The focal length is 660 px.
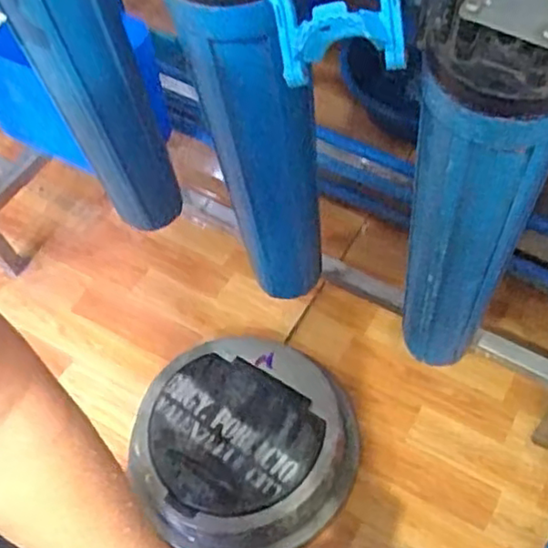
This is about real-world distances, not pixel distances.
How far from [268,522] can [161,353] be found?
44.8 cm

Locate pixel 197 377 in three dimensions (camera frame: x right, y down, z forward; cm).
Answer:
(-12.6, 17.4, 111.8)

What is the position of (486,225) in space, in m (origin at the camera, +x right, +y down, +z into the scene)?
(0.198, -0.045, 0.594)

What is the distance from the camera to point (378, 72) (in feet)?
4.561

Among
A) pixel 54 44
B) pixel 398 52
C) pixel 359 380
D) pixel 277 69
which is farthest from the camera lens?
pixel 359 380

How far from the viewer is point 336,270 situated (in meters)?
1.148

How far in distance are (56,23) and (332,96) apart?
102.3 cm

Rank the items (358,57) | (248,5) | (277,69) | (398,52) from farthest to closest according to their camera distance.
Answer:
(358,57), (277,69), (248,5), (398,52)

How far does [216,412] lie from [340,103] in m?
0.924

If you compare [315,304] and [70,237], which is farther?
[70,237]

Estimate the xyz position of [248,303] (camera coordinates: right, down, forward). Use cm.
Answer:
(-5.0, 6.2, 137.1)

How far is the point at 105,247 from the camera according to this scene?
1.489 meters

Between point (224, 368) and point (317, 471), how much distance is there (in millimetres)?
238

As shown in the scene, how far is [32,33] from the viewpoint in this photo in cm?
75.2

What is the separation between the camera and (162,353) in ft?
4.335

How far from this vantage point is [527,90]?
451mm

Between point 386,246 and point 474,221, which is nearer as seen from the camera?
point 474,221

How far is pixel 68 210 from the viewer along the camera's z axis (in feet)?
5.048

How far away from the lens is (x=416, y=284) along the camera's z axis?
2.458ft

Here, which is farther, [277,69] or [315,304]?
[315,304]

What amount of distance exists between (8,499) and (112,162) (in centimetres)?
65.3

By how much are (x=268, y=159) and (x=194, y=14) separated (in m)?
0.200

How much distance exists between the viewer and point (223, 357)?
1144mm
